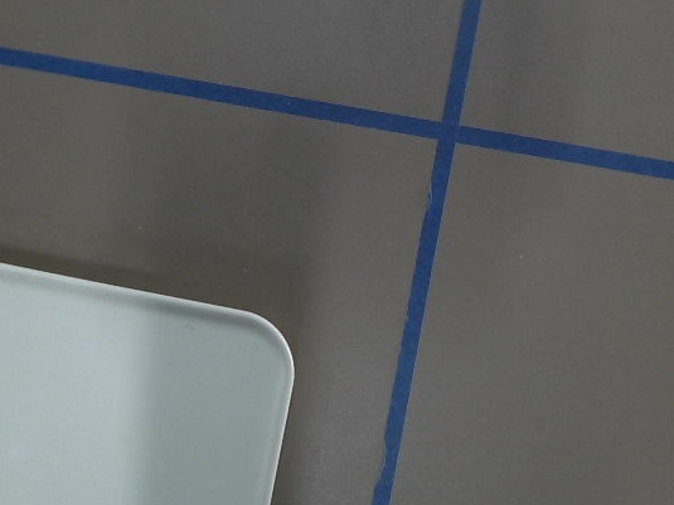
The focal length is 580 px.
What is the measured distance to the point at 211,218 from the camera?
343 millimetres

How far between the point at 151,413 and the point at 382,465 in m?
0.139

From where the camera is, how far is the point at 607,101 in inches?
12.96

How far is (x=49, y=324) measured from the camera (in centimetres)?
34.7

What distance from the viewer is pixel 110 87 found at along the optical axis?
1.124ft

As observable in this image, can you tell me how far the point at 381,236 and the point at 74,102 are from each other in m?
0.198

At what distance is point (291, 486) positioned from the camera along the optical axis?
34.8 cm

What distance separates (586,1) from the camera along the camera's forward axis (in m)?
0.327

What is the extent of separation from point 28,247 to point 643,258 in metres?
0.361

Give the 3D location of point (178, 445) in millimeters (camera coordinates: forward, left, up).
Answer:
(347, 93, -113)

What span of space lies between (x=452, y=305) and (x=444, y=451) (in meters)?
0.086

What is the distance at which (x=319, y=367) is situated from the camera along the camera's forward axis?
344 millimetres

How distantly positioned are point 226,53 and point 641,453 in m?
0.336

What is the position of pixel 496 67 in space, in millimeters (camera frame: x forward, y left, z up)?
(331, -92, 107)

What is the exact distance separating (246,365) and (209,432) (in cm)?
4.5

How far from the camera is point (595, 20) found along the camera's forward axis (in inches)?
12.89

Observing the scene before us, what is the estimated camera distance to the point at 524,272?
0.336 m

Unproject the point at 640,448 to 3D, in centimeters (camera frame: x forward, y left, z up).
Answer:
(33.8, -17.6, -11.4)
